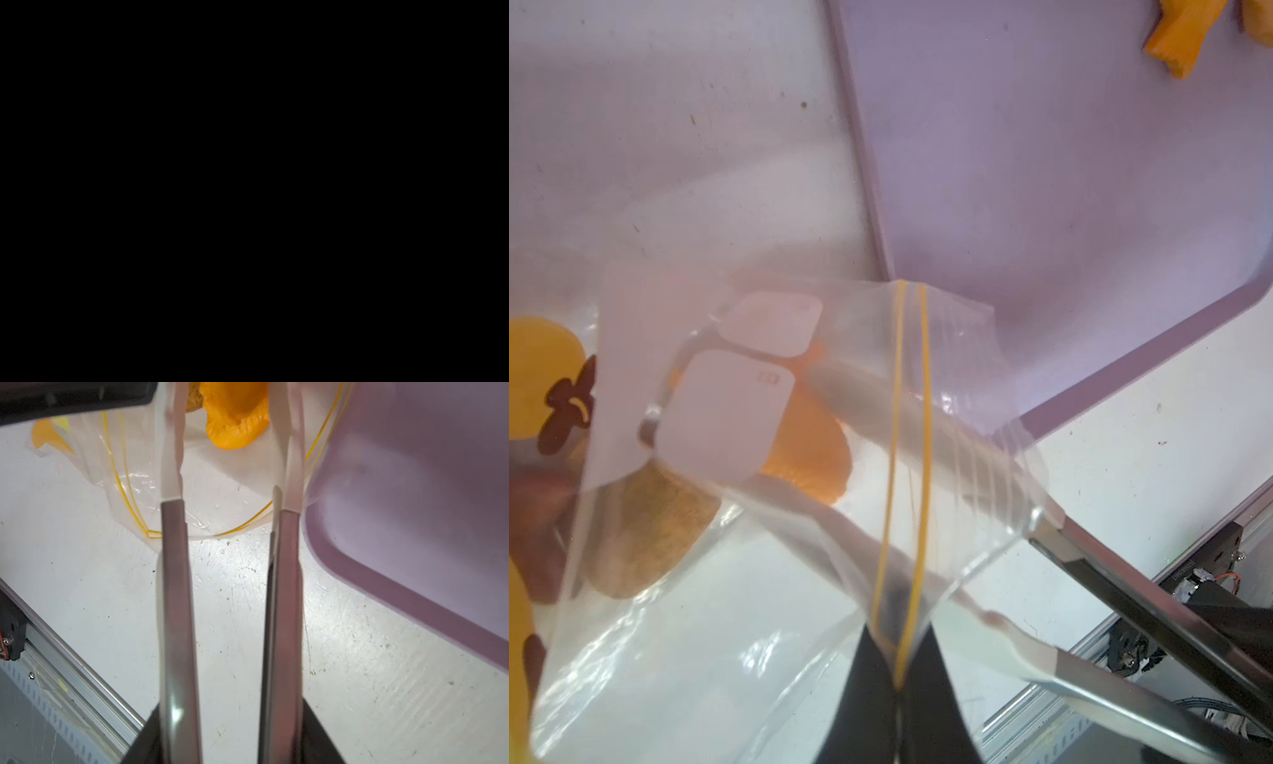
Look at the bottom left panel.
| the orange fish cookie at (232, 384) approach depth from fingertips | 4.3 inches |
